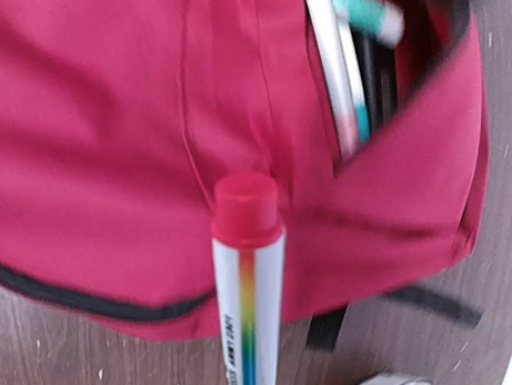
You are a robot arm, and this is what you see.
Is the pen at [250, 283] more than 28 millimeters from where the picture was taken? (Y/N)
Y
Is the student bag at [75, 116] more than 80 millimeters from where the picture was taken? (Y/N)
Y
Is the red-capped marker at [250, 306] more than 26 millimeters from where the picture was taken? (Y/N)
Y
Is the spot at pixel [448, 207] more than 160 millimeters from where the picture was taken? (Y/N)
Y
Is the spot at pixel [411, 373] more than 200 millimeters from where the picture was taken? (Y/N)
Y
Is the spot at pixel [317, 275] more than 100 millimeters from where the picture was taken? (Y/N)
Y
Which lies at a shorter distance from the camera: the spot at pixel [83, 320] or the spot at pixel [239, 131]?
the spot at pixel [239, 131]
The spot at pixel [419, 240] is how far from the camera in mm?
226 millimeters
